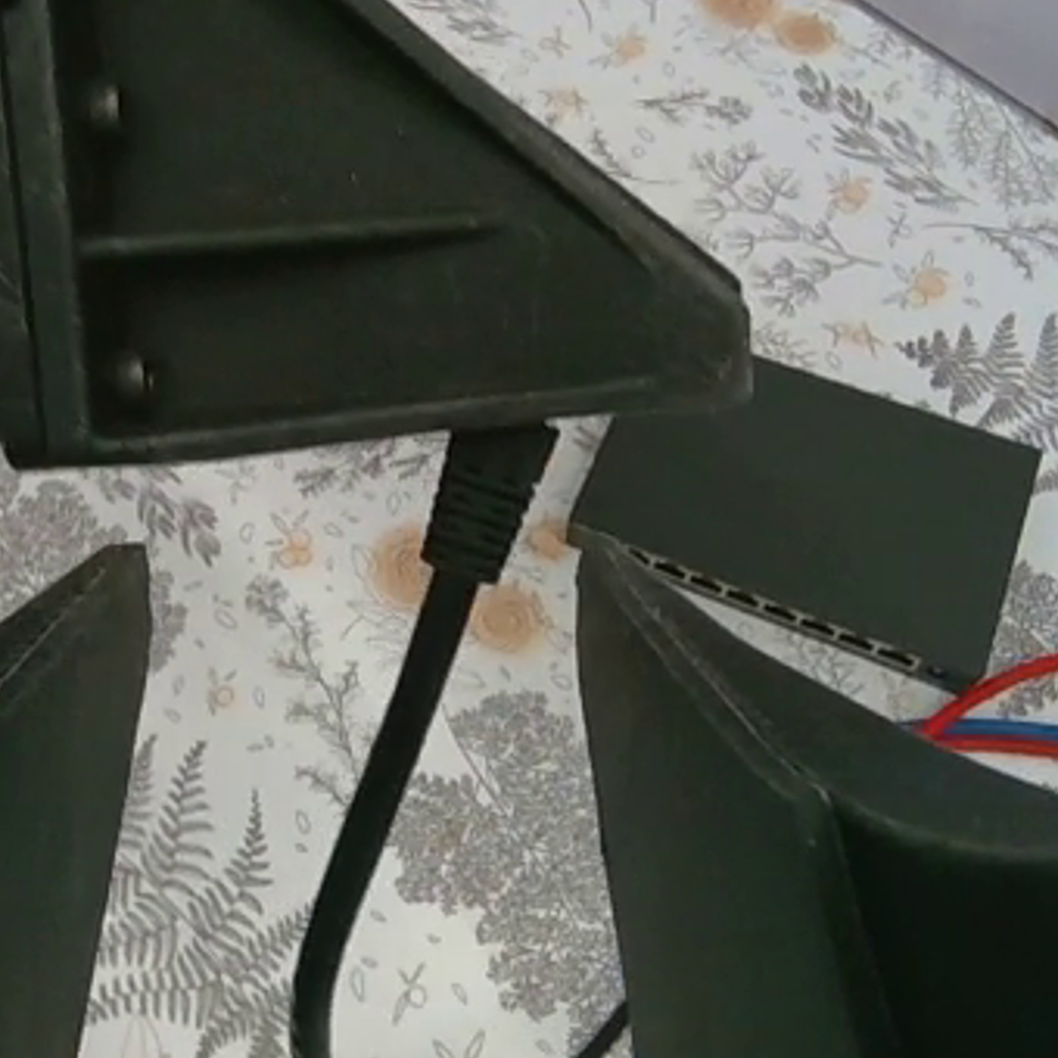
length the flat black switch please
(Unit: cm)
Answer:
about 15.5 cm
